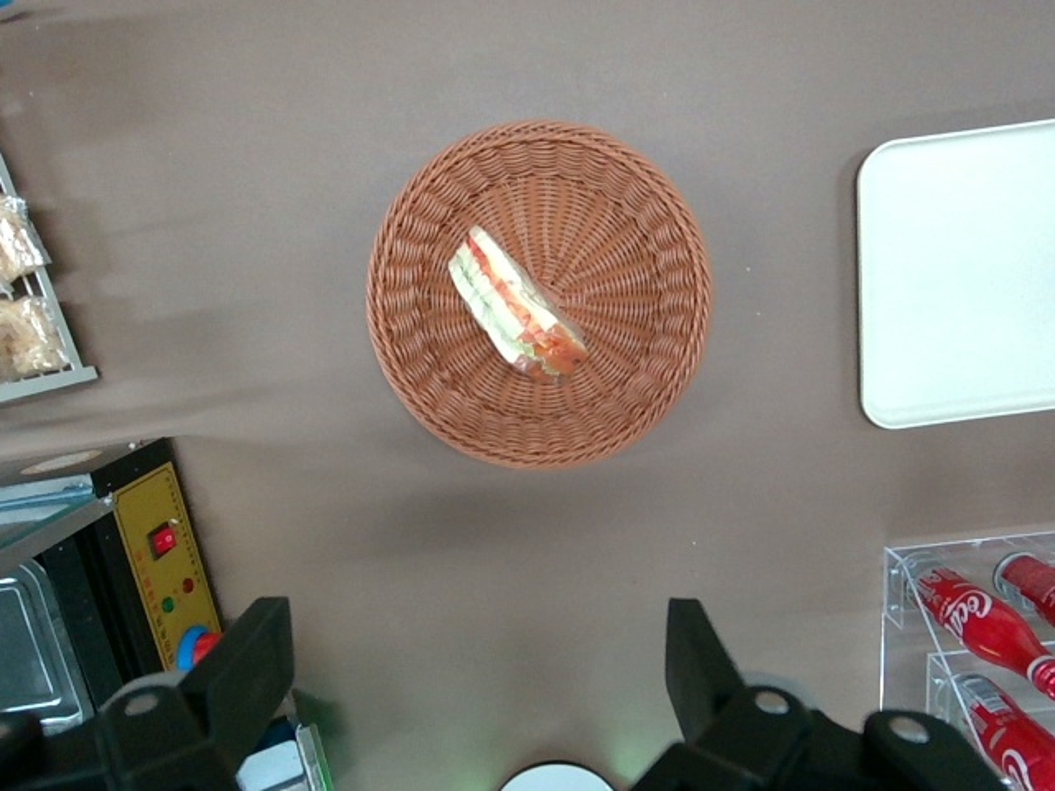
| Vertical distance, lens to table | 24 inches. |
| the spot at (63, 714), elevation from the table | 6 inches. |
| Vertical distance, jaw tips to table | 18 inches. |
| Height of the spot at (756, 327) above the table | 0 inches. |
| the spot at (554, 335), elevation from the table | 5 inches. |
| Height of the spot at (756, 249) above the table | 0 inches. |
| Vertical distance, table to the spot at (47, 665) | 6 inches. |
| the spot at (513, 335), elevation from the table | 5 inches. |
